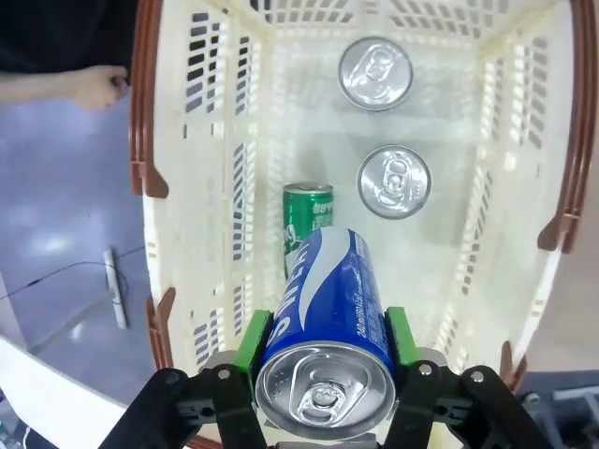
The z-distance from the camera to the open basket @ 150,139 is 180 mm.
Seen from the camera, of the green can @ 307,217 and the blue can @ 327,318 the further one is the green can.
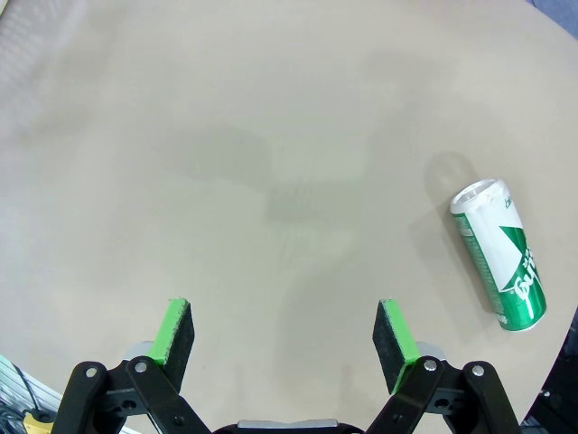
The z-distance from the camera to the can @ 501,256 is 230 mm.
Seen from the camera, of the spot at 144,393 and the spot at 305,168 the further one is the spot at 305,168.
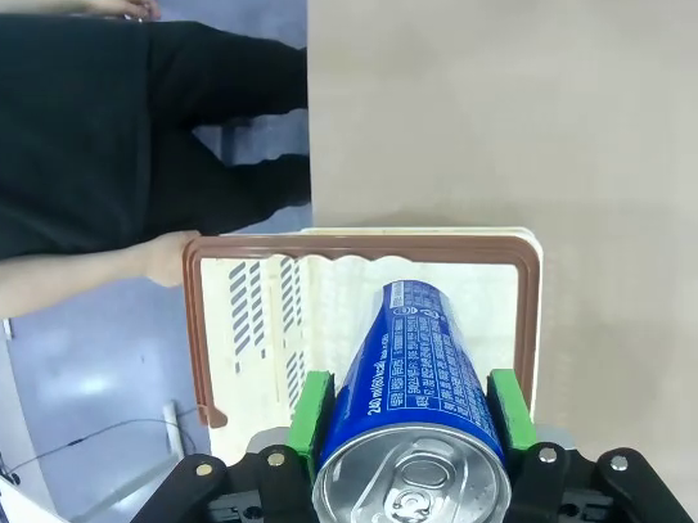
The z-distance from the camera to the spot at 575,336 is 425 mm.
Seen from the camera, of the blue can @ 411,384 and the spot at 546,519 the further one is the blue can @ 411,384.
